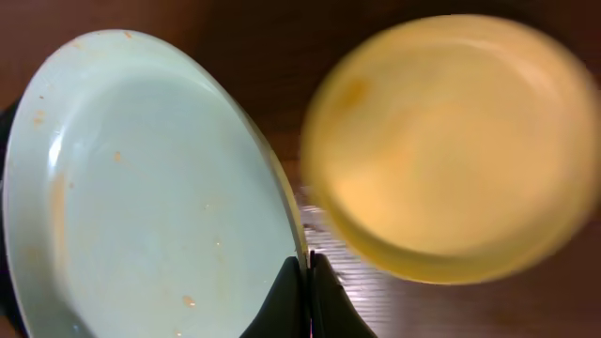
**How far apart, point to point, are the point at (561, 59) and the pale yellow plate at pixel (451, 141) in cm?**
approx. 8 cm

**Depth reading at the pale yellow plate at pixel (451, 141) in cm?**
approx. 22 cm

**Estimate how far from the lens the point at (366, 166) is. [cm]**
approx. 24 cm

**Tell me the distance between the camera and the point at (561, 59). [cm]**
approx. 18 cm

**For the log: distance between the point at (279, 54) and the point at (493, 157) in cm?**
approx. 18 cm

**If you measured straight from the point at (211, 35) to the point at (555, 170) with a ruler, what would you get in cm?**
approx. 28 cm

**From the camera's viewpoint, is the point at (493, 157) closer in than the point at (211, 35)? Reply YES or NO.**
YES

